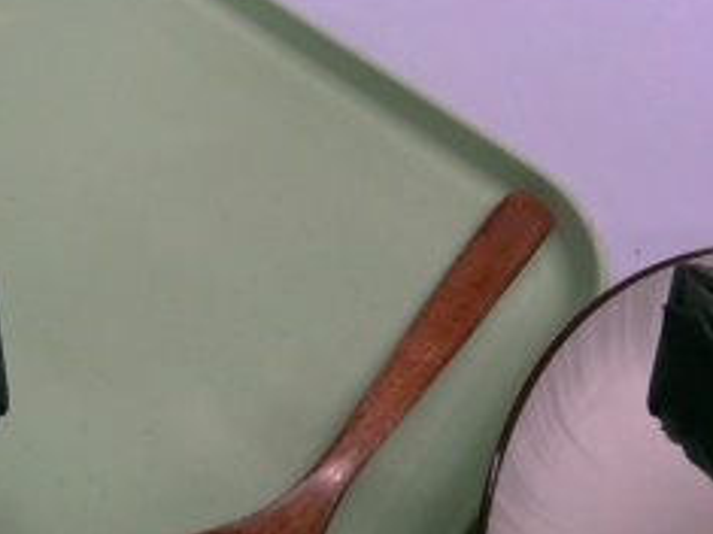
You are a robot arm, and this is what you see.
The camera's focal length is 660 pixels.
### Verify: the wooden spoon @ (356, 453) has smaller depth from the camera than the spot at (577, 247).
Yep

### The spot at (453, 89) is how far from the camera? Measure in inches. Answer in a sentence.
The range from the camera to the spot at (453, 89) is 8.9 in.

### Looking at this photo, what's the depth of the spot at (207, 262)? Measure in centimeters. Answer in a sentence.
Along the camera's viewing axis, the spot at (207, 262) is 17.8 cm out.

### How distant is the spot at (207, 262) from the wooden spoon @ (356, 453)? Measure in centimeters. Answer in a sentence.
The wooden spoon @ (356, 453) and the spot at (207, 262) sit about 6.5 cm from each other.

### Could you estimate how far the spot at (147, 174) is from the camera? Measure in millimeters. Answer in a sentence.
The spot at (147, 174) is at a depth of 187 mm.

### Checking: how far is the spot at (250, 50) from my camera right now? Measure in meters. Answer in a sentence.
The camera is separated from the spot at (250, 50) by 0.214 m.

